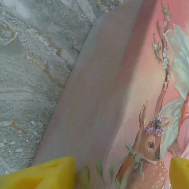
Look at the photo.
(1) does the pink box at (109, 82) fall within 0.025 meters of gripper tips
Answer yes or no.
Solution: no
